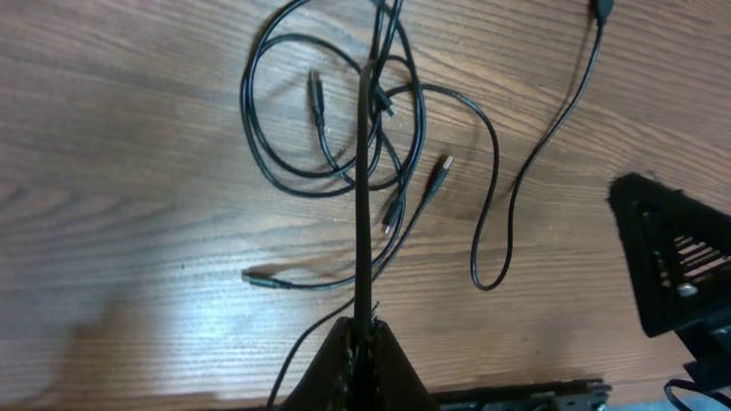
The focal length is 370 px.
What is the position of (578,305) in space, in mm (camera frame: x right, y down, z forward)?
(282, 132, 491)

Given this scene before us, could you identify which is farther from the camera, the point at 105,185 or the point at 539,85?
the point at 539,85

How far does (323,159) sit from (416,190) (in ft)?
0.312

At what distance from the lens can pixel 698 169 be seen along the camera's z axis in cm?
48.5

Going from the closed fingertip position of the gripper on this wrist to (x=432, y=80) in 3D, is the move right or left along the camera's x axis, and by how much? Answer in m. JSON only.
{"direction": "right", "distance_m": 0.058}

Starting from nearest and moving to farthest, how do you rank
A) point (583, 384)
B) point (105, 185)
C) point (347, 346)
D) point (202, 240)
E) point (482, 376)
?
point (347, 346) → point (105, 185) → point (202, 240) → point (482, 376) → point (583, 384)

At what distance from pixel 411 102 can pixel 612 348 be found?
1.644 feet

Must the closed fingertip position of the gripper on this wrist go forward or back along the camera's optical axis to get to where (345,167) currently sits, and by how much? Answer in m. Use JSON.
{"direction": "forward", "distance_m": 0.224}

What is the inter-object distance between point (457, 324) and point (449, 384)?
0.286 feet

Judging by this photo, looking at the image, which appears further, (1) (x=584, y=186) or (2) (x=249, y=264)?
(1) (x=584, y=186)

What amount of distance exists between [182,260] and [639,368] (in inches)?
27.21

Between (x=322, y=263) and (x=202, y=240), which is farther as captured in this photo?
(x=322, y=263)

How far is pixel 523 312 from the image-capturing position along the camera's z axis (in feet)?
1.506

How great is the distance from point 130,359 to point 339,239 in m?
0.205

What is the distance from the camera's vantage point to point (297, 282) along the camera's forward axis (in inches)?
13.51

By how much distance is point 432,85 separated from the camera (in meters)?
0.324

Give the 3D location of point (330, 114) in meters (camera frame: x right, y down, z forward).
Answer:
(-0.030, -0.075, 0.304)

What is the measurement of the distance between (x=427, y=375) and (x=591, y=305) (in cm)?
24.8

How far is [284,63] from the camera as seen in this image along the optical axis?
11.06 inches

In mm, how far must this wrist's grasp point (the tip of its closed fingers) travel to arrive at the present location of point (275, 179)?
230

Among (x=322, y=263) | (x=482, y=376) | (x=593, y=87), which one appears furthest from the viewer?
(x=482, y=376)

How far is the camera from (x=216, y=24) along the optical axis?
0.847ft

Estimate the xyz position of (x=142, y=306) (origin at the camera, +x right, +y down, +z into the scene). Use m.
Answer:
(-0.185, 0.083, 0.303)

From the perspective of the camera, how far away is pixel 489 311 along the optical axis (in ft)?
1.437

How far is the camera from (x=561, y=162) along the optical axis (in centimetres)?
40.3

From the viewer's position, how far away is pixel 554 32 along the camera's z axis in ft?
1.145

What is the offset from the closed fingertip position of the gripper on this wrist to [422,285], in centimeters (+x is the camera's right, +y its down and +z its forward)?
(5.9, 5.1, 29.7)
